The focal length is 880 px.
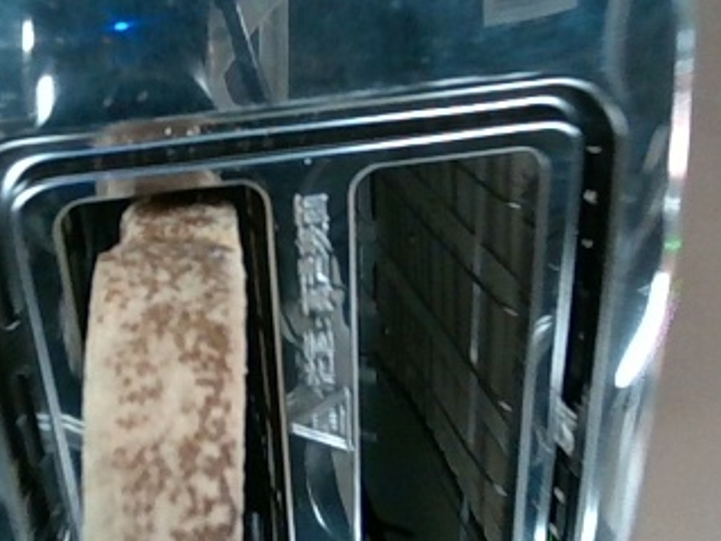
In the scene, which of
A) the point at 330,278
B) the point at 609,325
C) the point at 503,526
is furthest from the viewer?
the point at 503,526

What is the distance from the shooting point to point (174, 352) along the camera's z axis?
119 mm

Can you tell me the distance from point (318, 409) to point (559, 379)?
5.1 cm

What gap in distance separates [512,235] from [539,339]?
0.077 ft

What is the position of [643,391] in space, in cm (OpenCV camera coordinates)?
(6.0, 2.6, 19.6)

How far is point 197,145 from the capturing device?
0.143 metres

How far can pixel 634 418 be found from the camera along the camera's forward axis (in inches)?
7.86

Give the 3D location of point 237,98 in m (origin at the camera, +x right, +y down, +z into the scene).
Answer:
(-0.020, -0.028, 0.140)

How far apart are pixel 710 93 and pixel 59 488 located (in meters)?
0.318

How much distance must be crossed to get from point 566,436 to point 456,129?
7.9 cm

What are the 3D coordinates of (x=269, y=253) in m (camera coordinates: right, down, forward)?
(-0.017, -0.003, 0.158)

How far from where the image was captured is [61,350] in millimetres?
155

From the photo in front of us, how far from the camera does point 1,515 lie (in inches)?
6.51

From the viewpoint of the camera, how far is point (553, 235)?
17.3cm

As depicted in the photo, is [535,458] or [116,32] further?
[535,458]

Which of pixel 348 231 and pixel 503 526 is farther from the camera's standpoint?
pixel 503 526

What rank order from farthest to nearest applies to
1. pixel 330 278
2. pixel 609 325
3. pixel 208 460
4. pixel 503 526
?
pixel 503 526 → pixel 609 325 → pixel 330 278 → pixel 208 460

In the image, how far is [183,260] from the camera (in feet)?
0.423

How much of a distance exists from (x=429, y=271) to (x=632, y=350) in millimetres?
44

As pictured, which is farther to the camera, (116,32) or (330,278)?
(330,278)

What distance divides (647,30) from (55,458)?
13.5 centimetres

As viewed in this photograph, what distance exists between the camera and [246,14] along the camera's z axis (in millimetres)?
135

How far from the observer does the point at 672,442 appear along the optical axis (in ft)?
1.537
